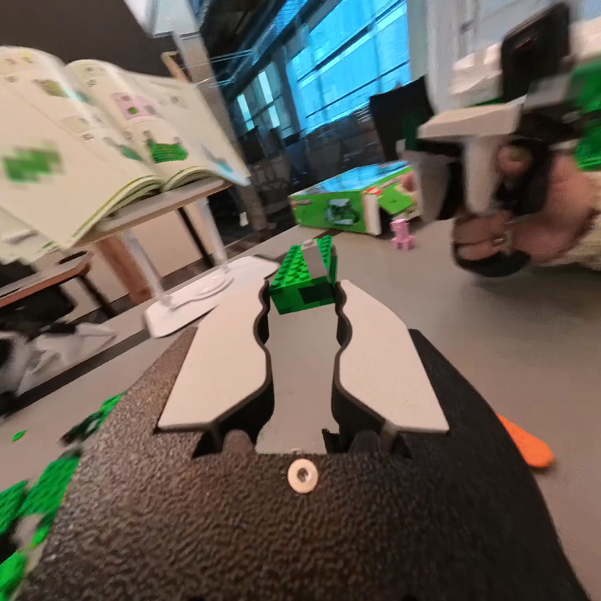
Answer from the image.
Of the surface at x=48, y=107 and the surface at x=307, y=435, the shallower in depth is the surface at x=307, y=435.
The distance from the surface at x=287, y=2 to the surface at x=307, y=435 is 228.1in.
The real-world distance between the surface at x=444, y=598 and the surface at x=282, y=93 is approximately 246.8in.
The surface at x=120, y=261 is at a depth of 82.1in.
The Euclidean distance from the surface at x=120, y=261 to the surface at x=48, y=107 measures 86.8in.
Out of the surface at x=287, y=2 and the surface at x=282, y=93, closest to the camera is the surface at x=287, y=2.
